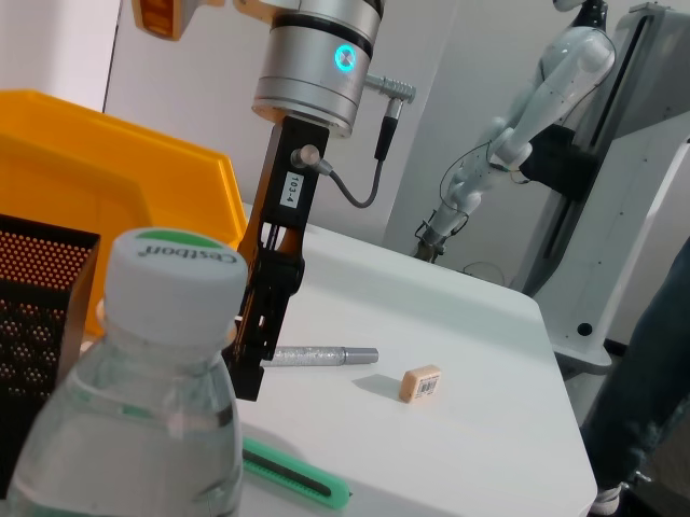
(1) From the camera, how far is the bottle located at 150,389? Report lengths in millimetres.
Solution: 153 mm.
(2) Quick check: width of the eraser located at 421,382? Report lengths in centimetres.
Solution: 3.2 cm.
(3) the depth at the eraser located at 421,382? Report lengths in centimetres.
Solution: 47.8 cm.
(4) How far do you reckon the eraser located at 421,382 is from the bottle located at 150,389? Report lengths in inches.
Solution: 13.6 in.
